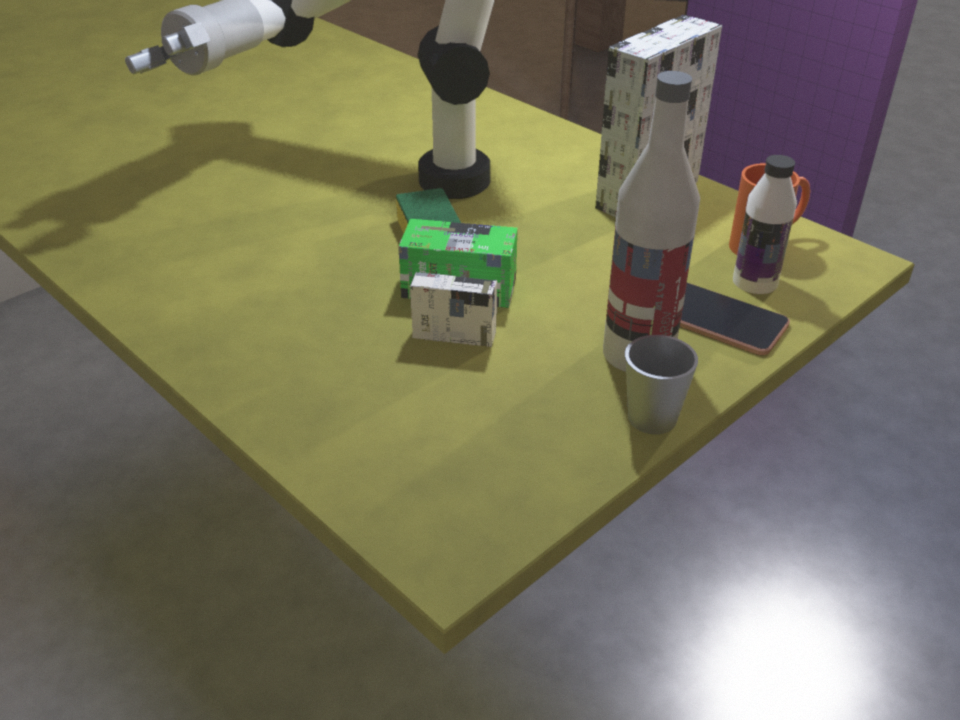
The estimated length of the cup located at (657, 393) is 9.3 centimetres.
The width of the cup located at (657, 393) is 5.6 centimetres.
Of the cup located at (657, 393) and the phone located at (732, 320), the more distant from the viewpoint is the phone.
